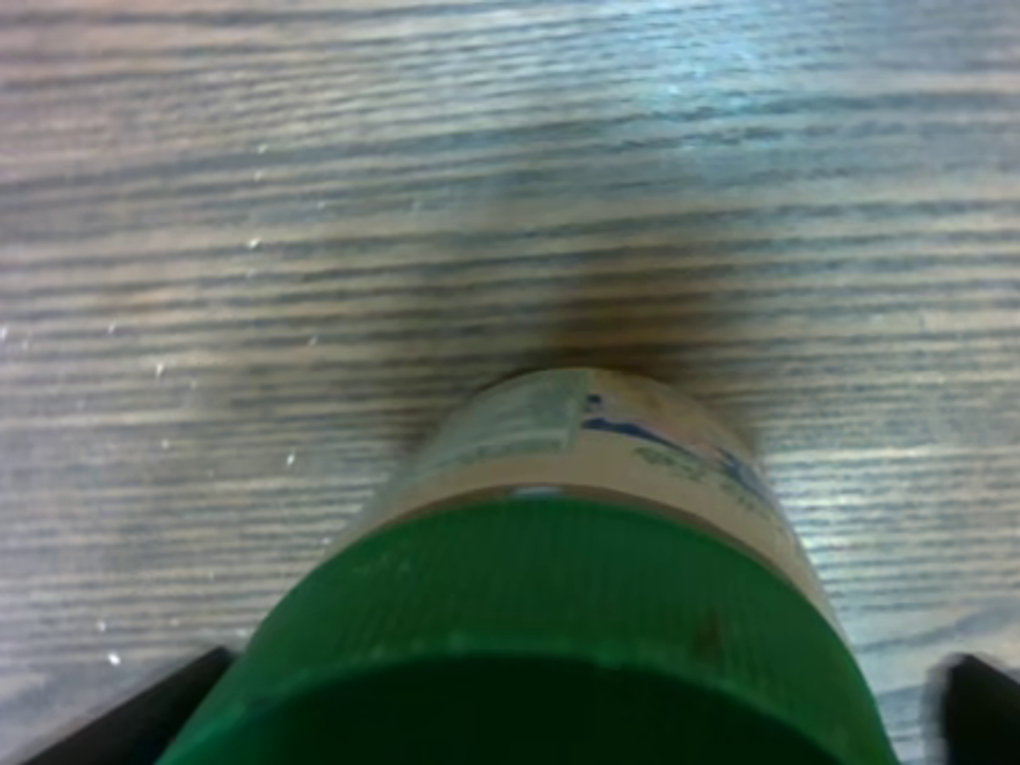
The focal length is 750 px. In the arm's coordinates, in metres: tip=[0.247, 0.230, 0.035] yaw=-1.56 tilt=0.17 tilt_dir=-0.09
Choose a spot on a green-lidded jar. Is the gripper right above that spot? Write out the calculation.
Green-lidded jar: pixel (552, 661)
Where the gripper would land: (611, 547)
Error right in the image ≈ -0.005 m
Error up in the image ≈ 0.028 m (measured parallel to the ground, though from here the point appears below the landing spot)
Image right, in the arm's axes = (cos(yaw), sin(yaw)) = (cos(-1.56), sin(-1.56)) = (0.011, -1.000)
Image up, in the arm's axes = (-sin(yaw), cos(yaw)) = (1.000, 0.011)
Move = error right · image right + error up · image up = -0.005 · (0.011, -1.000) + 0.028 · (1.000, 0.011) = (0.028, 0.005) m
Goal = tip + move = (0.247, 0.230) + (0.028, 0.005) = (0.275, 0.235) m
Distance to move = √(0.028² + 0.005²) = 0.028 m
Lined up (within 0.02 m)? 0.028 ≥ 0.02, so no
